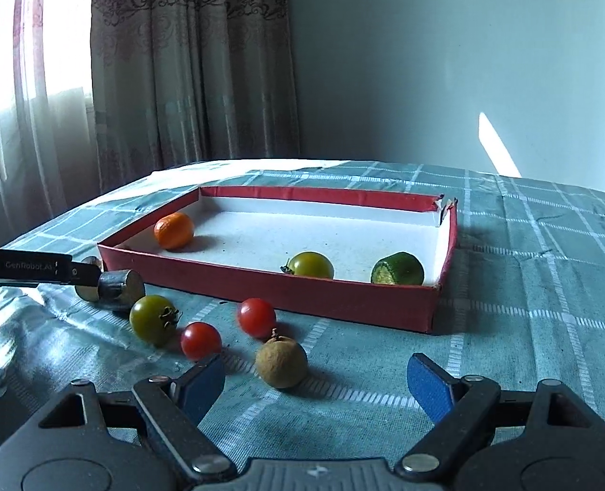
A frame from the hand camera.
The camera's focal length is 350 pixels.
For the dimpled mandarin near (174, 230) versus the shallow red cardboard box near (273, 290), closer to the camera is the shallow red cardboard box.
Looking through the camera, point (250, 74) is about forty-nine inches away.
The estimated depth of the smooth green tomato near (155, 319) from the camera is nine inches.
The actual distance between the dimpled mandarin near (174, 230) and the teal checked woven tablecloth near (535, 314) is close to thirteen inches.
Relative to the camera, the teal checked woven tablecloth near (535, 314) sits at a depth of nine inches.
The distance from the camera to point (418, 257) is twelve inches.
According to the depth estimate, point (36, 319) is ten inches from the camera.
